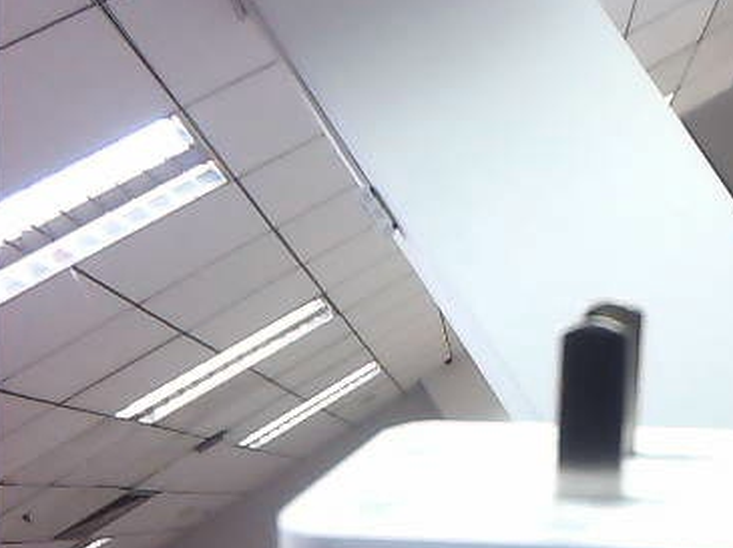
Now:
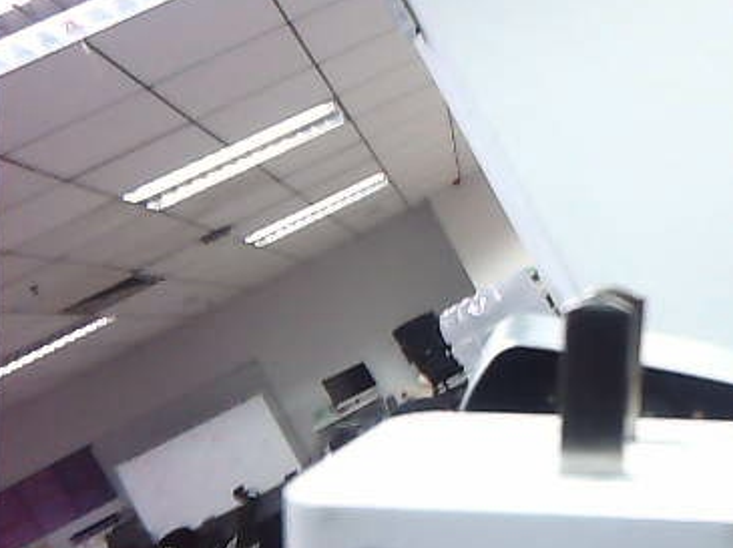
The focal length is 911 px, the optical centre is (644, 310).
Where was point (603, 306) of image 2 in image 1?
moved
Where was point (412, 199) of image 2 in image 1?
[406, 384]
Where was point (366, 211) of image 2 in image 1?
[360, 401]
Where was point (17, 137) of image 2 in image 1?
[8, 367]
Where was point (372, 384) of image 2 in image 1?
out of view
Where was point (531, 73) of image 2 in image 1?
[505, 256]
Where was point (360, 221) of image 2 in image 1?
[355, 412]
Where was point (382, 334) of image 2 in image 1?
hidden
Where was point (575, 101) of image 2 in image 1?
[550, 277]
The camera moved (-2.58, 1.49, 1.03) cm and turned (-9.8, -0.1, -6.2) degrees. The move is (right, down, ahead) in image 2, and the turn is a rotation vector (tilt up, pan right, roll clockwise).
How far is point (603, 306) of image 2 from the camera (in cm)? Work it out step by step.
Match in image 1: it moved, so can't triangulate
Estimated depth: about 8.7 cm
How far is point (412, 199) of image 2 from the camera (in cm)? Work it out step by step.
Match in image 1: (406, 384)
Lens distortion: small
With the camera's turn undone = (406, 384) rotated by (9.8, 0.1, 6.2) degrees = (409, 202)
Parallax in x = 409 - 412 = -3 px, too small to triangulate
Estimated depth: about 529.3 cm
